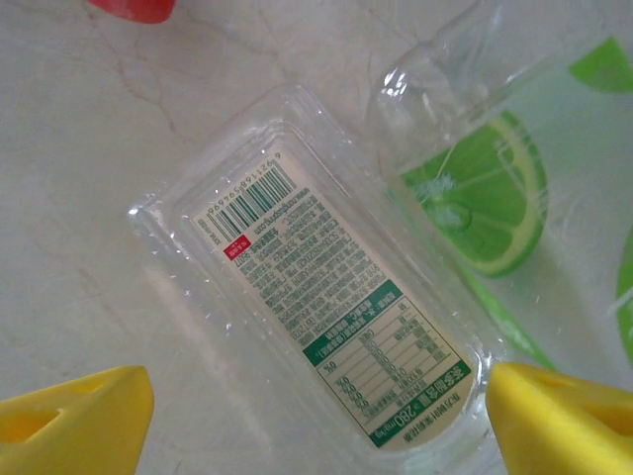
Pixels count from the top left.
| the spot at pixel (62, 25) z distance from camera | 14 centimetres. |
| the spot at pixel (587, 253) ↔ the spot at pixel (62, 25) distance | 18 centimetres. |
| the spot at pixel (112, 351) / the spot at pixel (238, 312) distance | 5 centimetres. |
